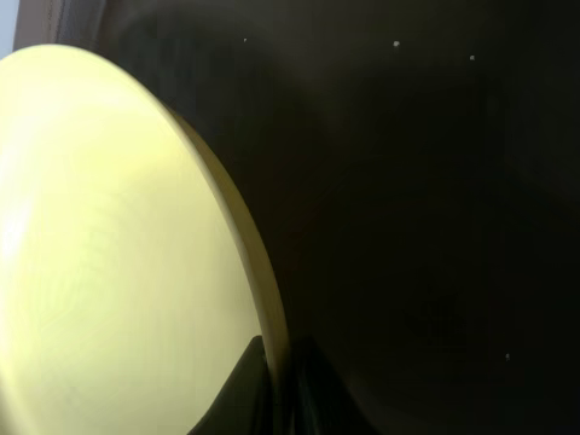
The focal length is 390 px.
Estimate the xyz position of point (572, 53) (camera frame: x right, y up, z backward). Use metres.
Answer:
(0.053, 0.031, -0.075)

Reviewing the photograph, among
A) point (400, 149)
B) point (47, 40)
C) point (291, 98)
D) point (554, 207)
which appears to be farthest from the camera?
point (47, 40)

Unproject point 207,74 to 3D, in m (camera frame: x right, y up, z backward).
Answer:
(-0.032, 0.055, -0.149)

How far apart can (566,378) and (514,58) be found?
6.6cm

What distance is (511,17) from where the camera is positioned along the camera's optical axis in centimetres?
8.1

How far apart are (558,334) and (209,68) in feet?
0.444

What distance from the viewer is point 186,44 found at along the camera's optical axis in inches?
6.18

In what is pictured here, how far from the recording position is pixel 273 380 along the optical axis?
2.84 inches

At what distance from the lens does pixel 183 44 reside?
159 millimetres

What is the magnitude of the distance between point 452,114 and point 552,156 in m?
0.022

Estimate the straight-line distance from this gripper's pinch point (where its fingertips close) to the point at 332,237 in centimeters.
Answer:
3.9

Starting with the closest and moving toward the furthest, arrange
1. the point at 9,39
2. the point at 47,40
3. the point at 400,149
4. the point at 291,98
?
the point at 400,149, the point at 291,98, the point at 47,40, the point at 9,39

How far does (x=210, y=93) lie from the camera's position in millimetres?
149

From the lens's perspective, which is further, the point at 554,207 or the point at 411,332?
the point at 411,332

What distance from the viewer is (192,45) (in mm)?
154

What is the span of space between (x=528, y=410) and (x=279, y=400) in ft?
0.188

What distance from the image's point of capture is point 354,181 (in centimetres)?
10.9

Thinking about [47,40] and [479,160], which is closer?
[479,160]

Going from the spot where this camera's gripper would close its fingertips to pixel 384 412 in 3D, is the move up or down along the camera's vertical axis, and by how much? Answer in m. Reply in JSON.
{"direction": "down", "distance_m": 0.020}

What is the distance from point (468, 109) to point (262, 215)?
2.83 inches

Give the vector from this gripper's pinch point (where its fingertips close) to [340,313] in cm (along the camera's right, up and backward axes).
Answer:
(1.9, 0.6, -2.1)

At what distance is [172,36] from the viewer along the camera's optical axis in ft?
0.538

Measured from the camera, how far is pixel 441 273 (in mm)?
95

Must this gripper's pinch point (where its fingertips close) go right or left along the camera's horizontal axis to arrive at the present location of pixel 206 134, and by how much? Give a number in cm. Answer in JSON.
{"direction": "left", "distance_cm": 2.9}

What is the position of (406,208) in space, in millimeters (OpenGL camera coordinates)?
(29, 2, -99)

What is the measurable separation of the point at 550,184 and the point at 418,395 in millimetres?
60
